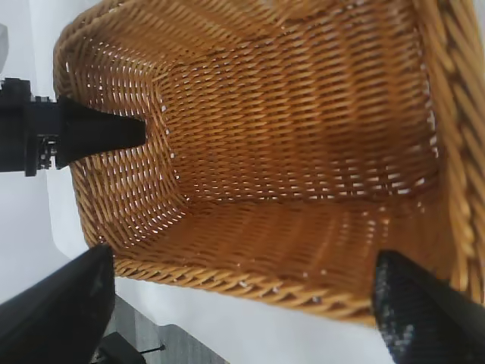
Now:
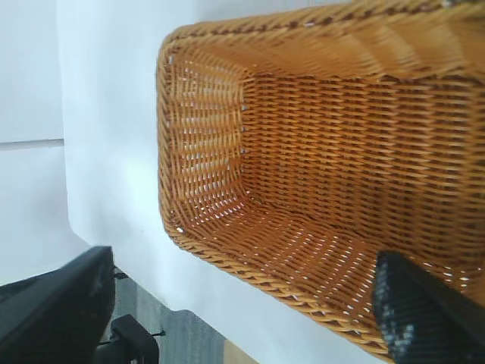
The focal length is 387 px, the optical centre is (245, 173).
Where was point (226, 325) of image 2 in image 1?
[211, 338]
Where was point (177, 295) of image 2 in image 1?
[162, 309]
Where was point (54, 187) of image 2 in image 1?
[36, 205]
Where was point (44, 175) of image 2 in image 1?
[25, 193]
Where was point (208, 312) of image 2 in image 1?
[193, 324]
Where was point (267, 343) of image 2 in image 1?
[252, 353]
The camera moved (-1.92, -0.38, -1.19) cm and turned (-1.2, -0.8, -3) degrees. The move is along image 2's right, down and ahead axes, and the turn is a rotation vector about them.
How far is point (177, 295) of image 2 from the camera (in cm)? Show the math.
Same point in image 1: (162, 309)
Lens distortion: small
With the camera's turn undone = (162, 309) rotated by (1.2, 0.8, 3) degrees = (161, 295)
Shift in x = 161 - 177 = -16 px
Pixels from centre = 161 - 245 = -84 px
Depth = (focal length * move right - pixels from centre * move ahead) / shift = (387 * (-1.92) - (-84) * (-1.19)) / (-16) = (-743.04 - 99.96) / (-16) = -843 / (-16) = 52.7 cm
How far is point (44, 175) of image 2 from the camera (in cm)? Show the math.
Same point in image 1: (25, 193)
Lens distortion: small
With the camera's turn undone = (25, 193) rotated by (1.2, 0.8, 3) degrees = (32, 173)
Shift in x = 32 - 44 = -12 px
Pixels from centre = 32 - 245 = -213 px
Depth = (focal length * move right - pixels from centre * move ahead) / shift = (387 * (-1.92) - (-213) * (-1.19)) / (-12) = (-743.04 - 253.47) / (-12) = -996.51 / (-12) = 83.0 cm
